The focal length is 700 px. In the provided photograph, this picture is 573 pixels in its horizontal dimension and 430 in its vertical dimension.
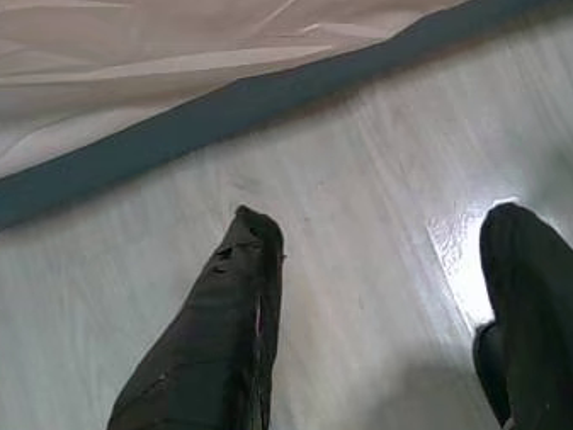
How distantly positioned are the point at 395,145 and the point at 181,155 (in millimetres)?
213

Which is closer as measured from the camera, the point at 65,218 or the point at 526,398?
the point at 526,398

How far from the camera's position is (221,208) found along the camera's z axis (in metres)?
0.690

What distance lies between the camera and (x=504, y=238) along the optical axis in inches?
3.76

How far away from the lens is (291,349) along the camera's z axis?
670 millimetres

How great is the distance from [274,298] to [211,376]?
27mm

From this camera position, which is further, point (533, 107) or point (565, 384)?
point (533, 107)

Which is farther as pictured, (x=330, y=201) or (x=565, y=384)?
(x=330, y=201)

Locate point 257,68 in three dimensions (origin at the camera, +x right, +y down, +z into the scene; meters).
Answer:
(-0.019, -0.094, 0.446)

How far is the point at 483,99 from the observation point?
0.664 metres

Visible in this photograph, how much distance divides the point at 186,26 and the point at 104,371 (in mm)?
427

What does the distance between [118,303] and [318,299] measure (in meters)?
0.199

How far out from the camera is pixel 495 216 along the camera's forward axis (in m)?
0.101

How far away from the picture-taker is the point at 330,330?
667 millimetres

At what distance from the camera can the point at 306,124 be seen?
0.684 meters

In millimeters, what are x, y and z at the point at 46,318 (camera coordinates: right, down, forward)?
(-237, 102, 705)

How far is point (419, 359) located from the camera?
652mm

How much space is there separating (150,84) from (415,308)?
0.350 metres

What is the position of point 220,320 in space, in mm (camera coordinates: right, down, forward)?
(-7, 12, 78)

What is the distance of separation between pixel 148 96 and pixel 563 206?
0.407 m

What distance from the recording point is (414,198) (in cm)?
66.6
